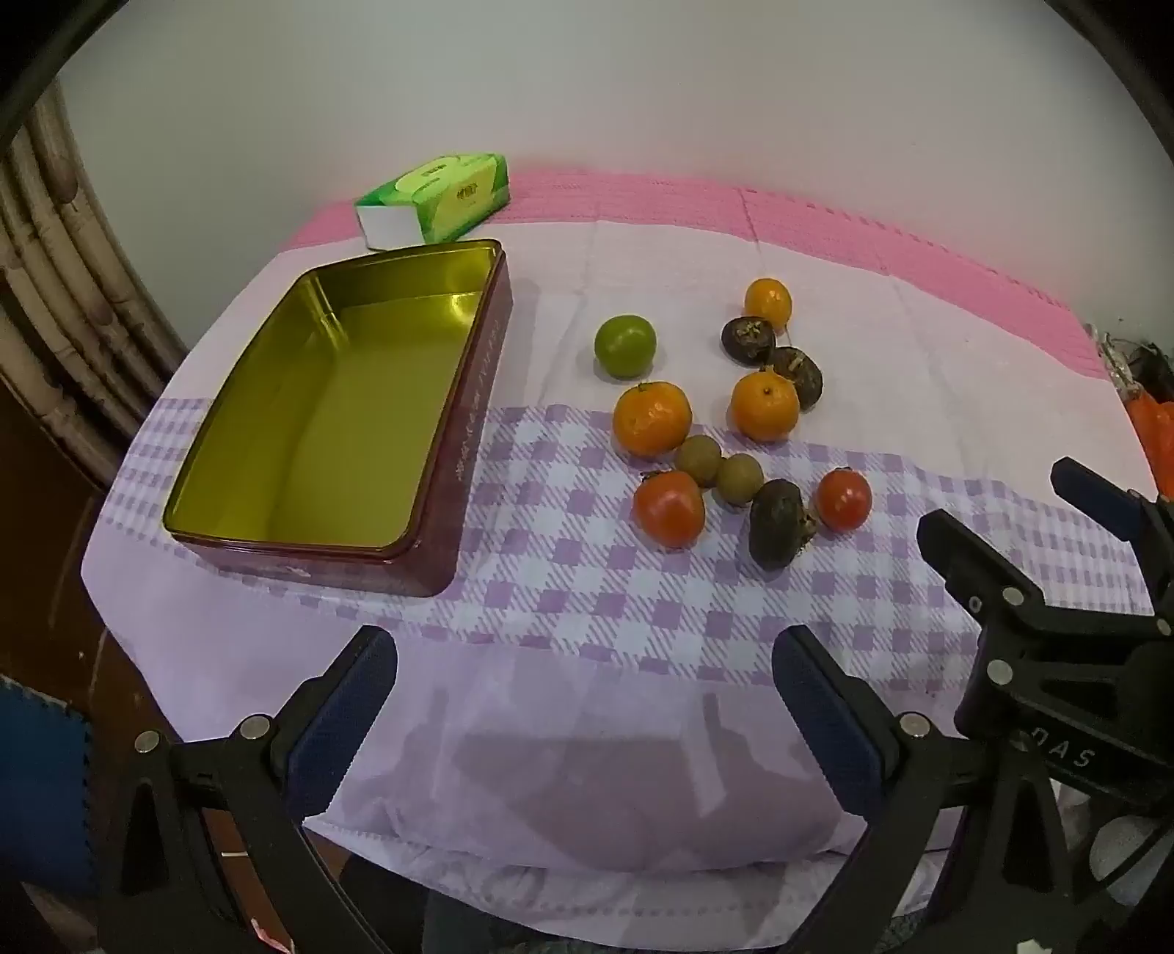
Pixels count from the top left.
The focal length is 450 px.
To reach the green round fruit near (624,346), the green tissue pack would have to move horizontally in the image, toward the right.
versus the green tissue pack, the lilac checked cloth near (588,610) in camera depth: closer
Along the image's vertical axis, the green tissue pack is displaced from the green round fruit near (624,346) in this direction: up.
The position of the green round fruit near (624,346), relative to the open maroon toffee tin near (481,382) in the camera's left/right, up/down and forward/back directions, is 80 mm to the right, 22 mm up and 3 mm forward.
